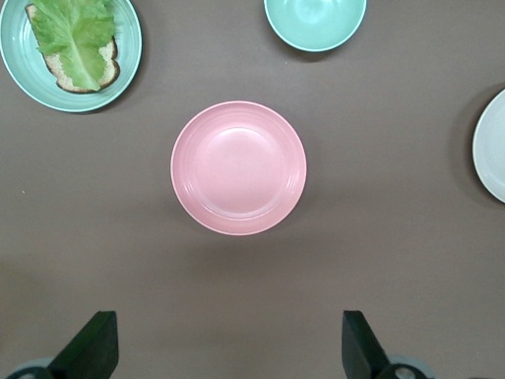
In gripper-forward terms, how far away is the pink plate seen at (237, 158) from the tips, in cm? about 41.8 cm
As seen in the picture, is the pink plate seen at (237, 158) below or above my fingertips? above
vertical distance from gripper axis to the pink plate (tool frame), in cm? 5.1 cm up
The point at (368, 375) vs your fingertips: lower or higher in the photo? lower
